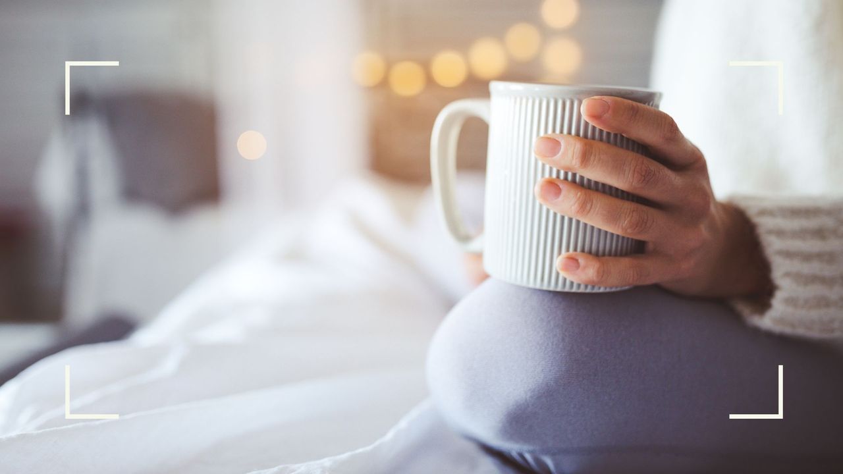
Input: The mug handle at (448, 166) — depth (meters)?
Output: I'd estimate 0.41 meters.
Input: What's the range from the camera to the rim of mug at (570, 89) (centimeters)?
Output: Roughly 33 centimeters from the viewpoint.
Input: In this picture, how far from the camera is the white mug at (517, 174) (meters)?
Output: About 0.35 meters from the camera.
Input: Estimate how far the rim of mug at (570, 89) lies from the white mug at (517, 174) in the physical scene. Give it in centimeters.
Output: 5 centimeters
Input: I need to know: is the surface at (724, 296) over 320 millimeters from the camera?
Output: Yes.
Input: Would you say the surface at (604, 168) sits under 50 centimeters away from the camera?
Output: Yes.
